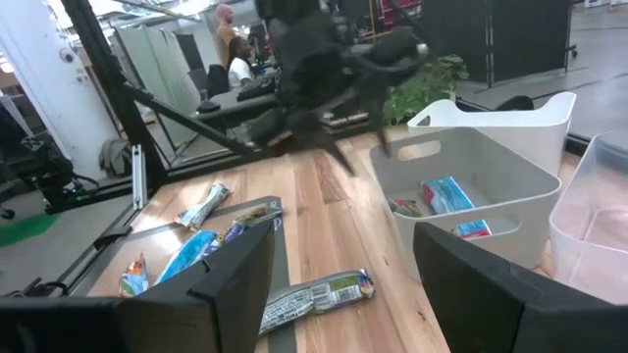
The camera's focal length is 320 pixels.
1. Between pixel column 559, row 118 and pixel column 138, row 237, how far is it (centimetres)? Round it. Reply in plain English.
The distance separating pixel column 138, row 237 and pixel column 559, row 118 is roughly 67 centimetres.
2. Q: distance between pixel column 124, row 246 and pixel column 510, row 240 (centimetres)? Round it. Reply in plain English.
As the crow flies, pixel column 124, row 246 to pixel column 510, row 240 is 55 centimetres.
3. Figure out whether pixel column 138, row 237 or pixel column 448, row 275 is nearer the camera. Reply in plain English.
Out of pixel column 448, row 275 and pixel column 138, row 237, closest to the camera is pixel column 448, row 275.
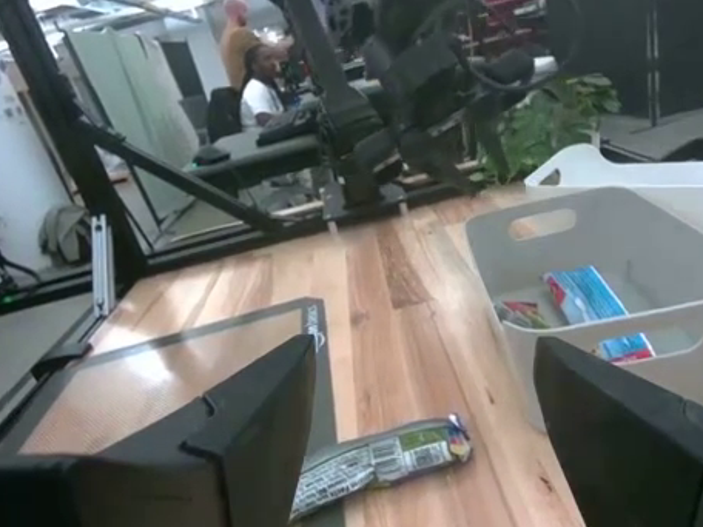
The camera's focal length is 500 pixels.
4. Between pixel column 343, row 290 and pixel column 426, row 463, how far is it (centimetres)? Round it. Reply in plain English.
The distance separating pixel column 426, row 463 and pixel column 343, row 290 is roughly 29 centimetres.
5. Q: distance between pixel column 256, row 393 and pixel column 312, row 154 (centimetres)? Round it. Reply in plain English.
As the crow flies, pixel column 256, row 393 to pixel column 312, row 154 is 121 centimetres.
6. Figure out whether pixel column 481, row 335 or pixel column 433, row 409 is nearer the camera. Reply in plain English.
Out of pixel column 433, row 409 and pixel column 481, row 335, closest to the camera is pixel column 433, row 409.
